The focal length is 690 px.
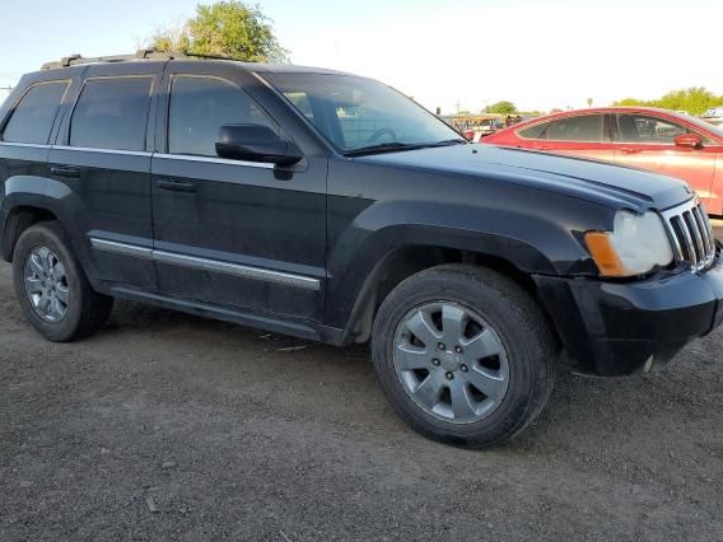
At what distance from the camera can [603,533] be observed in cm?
254

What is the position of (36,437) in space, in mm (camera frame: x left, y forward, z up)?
(1552, 3296, -792)

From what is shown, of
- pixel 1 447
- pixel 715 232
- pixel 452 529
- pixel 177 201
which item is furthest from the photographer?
pixel 715 232

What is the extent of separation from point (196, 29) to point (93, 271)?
34.5 metres

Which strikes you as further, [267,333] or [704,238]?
[267,333]

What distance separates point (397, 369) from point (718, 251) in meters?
1.79

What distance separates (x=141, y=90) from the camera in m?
4.13

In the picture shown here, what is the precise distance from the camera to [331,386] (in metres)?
3.92

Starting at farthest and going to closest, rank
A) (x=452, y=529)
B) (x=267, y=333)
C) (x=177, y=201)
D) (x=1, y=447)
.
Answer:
(x=267, y=333) > (x=177, y=201) > (x=1, y=447) > (x=452, y=529)

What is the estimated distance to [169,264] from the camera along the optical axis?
13.0 feet

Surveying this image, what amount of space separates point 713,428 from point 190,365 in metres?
2.89

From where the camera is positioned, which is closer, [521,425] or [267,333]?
[521,425]

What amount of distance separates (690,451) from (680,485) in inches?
13.4

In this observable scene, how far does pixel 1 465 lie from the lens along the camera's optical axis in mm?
3031

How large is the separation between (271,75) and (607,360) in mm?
2297

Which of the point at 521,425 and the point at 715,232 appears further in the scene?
the point at 715,232

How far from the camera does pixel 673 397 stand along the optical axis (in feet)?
12.3

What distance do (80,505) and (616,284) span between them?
2.30 m

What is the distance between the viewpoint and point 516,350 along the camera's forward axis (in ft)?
9.61

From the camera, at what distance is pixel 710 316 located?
9.82 ft

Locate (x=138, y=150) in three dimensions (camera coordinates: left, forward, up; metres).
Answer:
(1.33, 4.08, 0.72)

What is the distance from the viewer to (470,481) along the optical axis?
9.54ft

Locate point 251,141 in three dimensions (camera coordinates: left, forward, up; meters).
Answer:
(0.53, 3.33, 0.63)
